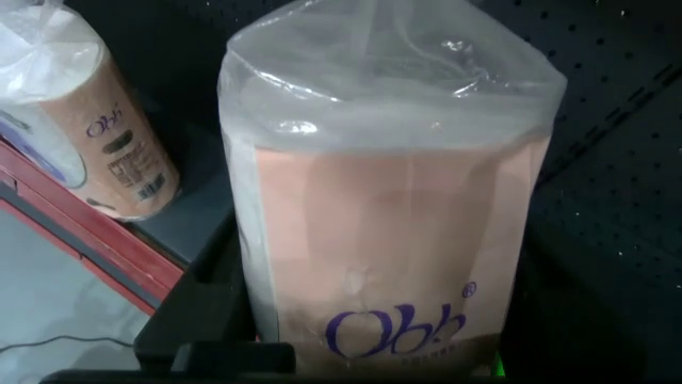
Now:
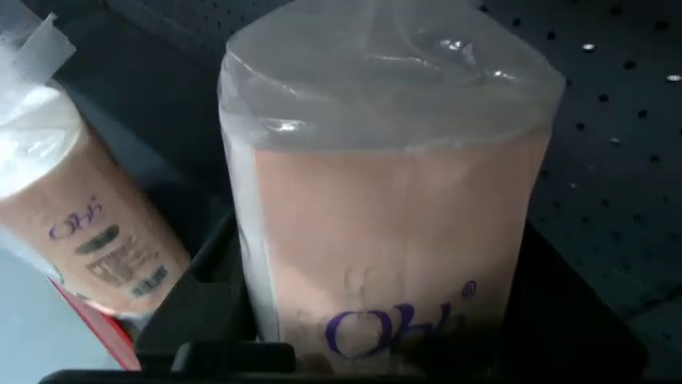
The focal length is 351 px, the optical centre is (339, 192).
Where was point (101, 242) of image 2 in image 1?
[121, 144]
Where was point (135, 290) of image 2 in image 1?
[142, 193]
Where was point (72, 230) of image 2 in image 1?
[102, 130]
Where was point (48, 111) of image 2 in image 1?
[73, 30]
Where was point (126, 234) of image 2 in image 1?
[137, 139]
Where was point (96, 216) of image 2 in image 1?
[118, 120]
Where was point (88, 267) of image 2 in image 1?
[109, 166]
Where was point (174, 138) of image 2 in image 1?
[141, 69]
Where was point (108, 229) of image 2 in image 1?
[125, 133]
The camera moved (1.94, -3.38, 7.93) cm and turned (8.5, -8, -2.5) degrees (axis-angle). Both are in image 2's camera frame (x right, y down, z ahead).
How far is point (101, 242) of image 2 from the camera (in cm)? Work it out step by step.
In image 1: (121, 144)
Lens distortion: small
Without the rotation = (121, 144) rotated by (-8.5, 8, 2.5) degrees = (187, 190)
Disparity in x = 187 - 101 = 86 px
Pixels from centre = 187 - 339 = -152 px
Depth = (focal length × move right - pixels from centre × move ahead) / disparity = (351 × 1.94 - (-152) × 7.93) / 86 = (680.94 - (-1205.36)) / 86 = 1886.3 / 86 = 21.9 cm
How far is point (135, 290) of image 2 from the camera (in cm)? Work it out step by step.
In image 1: (142, 193)
Lens distortion: small
Without the rotation = (142, 193) rotated by (-8.5, 8, 2.5) degrees = (200, 237)
Disparity in x = 200 - 135 = 65 px
Pixels from centre = 200 - 339 = -139 px
Depth = (focal length × move right - pixels from centre × move ahead) / disparity = (351 × 1.94 - (-139) × 7.93) / 65 = (680.94 - (-1102.27)) / 65 = 1783.21 / 65 = 27.4 cm
